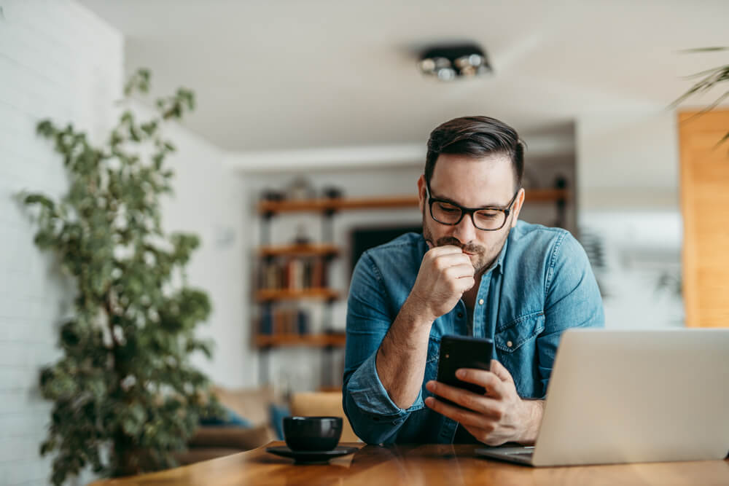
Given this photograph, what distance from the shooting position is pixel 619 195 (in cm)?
507

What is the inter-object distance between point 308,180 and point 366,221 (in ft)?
2.21

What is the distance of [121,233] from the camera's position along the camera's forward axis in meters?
3.05

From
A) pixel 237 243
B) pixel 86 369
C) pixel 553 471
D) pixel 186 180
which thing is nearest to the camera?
pixel 553 471

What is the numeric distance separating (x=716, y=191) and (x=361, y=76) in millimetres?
2525

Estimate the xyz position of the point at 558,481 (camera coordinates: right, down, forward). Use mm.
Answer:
(246, 303, 904)

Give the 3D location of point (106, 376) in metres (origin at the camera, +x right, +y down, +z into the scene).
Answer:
(-1.08, 0.56, 2.98)

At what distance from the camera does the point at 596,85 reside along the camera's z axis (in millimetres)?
4496

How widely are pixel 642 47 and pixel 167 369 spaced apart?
2918 mm

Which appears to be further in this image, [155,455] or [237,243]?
[237,243]

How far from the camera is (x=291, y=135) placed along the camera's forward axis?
5.72m

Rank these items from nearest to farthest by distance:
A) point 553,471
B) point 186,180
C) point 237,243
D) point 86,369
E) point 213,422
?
point 553,471 < point 86,369 < point 213,422 < point 186,180 < point 237,243

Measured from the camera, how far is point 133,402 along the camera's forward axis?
9.96 feet

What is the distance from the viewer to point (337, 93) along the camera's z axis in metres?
4.65

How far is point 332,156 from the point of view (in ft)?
20.5

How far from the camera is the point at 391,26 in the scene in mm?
3553

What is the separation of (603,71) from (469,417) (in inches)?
142

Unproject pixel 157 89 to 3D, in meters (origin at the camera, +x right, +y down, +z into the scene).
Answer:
(-1.29, -0.96, 4.43)

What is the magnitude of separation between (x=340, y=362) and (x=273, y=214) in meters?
1.53

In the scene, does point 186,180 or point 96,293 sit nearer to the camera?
point 96,293

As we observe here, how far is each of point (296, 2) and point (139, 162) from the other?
104cm

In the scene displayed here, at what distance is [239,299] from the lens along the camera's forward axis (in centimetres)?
653

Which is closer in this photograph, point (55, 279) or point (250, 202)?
point (55, 279)
